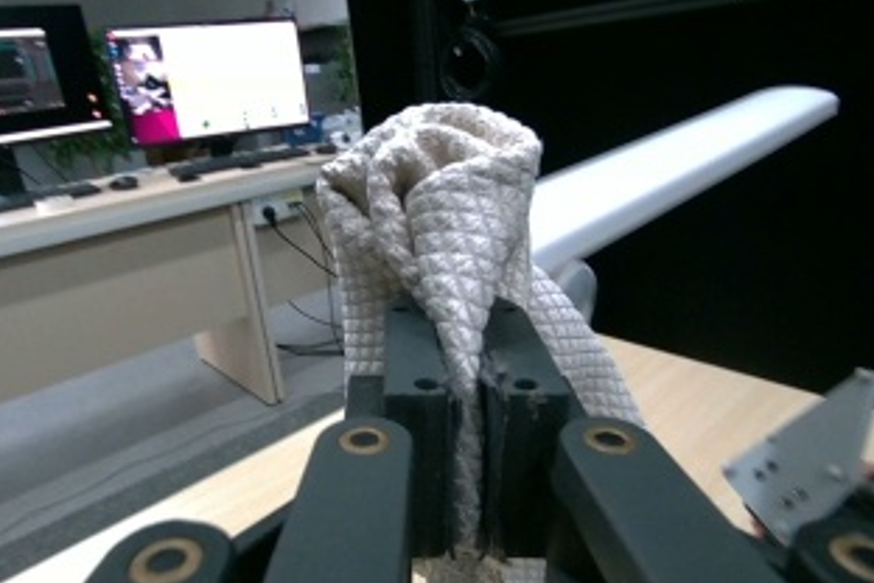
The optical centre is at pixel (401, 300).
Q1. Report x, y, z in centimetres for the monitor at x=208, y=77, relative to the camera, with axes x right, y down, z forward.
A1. (-60.8, -71.4, 193.5)

